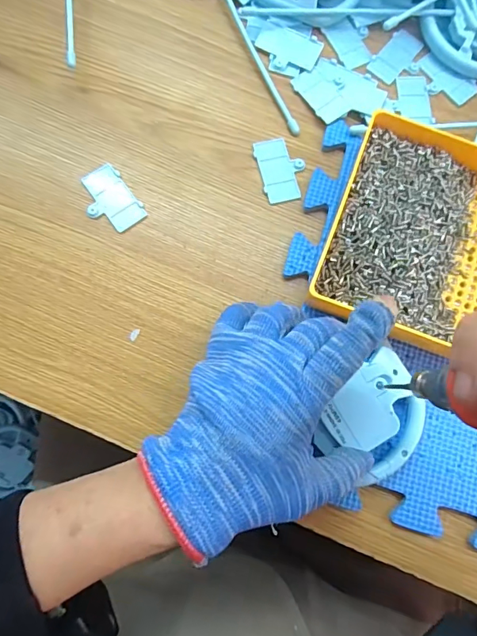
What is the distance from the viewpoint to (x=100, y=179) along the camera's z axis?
33.9 centimetres

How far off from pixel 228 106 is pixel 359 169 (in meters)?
0.126

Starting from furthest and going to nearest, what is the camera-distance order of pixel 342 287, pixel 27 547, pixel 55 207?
1. pixel 55 207
2. pixel 342 287
3. pixel 27 547

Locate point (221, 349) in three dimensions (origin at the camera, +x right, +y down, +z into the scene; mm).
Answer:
(-10, 19, 265)

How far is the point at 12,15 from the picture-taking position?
382 millimetres

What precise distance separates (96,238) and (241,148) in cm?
13.4

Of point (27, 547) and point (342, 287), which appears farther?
point (342, 287)

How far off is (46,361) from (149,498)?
0.462ft

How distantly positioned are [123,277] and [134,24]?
0.227 m

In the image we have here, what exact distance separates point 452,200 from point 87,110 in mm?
289

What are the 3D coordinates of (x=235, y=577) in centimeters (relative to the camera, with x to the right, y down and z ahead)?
(-0.2, 18.2, 30.9)

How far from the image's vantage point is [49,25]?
0.380 meters

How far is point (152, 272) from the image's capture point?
324mm

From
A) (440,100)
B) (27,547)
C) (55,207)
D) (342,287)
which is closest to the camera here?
(27,547)

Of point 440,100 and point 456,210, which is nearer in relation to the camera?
point 456,210

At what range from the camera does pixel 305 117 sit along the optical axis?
0.355m

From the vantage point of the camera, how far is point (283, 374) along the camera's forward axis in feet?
0.768

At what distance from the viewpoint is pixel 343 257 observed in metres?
0.295

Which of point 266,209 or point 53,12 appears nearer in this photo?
point 266,209

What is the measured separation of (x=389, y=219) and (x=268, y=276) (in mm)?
93

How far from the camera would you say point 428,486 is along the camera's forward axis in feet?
0.957

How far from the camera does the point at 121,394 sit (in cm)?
30.5

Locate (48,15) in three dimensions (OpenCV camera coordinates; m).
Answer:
(-0.165, -0.263, 0.385)
